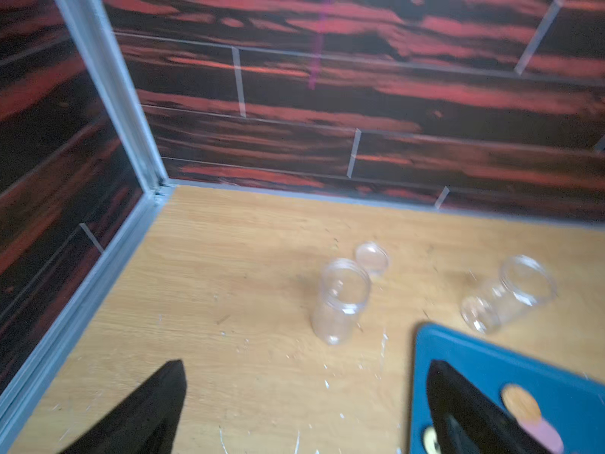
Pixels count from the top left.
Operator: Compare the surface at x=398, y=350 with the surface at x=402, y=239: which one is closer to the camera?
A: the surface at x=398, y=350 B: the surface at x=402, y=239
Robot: A
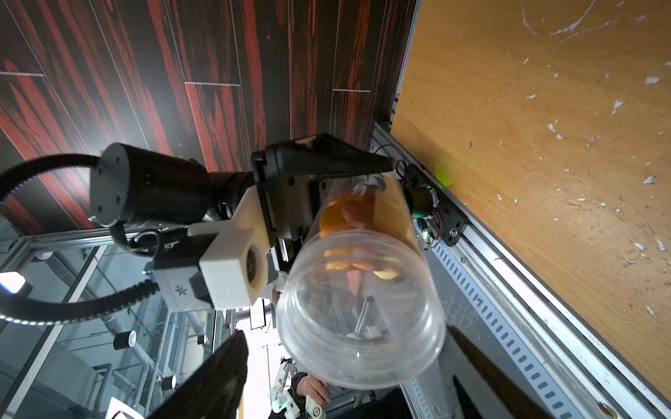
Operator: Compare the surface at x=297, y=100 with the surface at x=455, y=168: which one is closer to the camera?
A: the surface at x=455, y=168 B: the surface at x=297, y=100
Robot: A
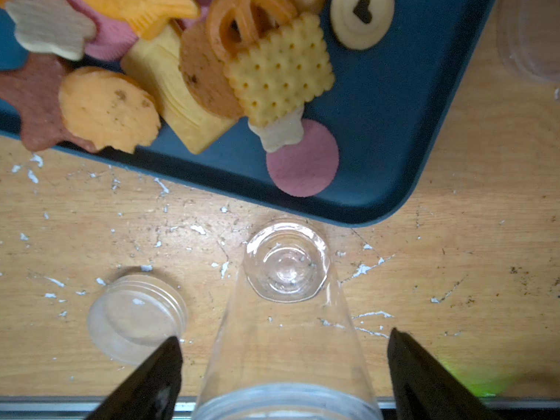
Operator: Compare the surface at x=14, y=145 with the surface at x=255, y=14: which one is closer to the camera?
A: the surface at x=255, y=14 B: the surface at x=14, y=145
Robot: A
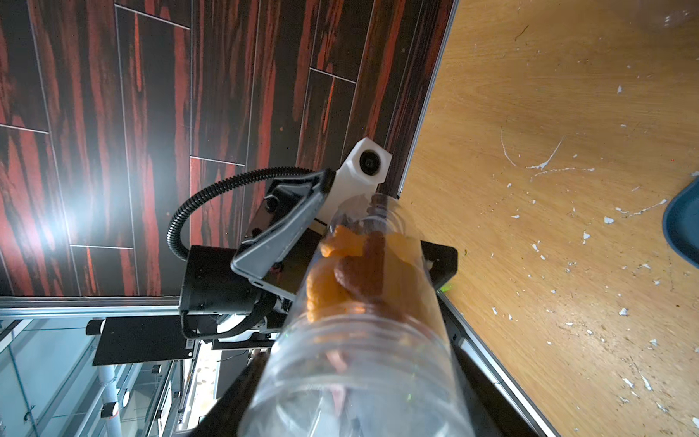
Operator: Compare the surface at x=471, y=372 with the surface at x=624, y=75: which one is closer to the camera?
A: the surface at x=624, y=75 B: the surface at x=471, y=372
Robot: B
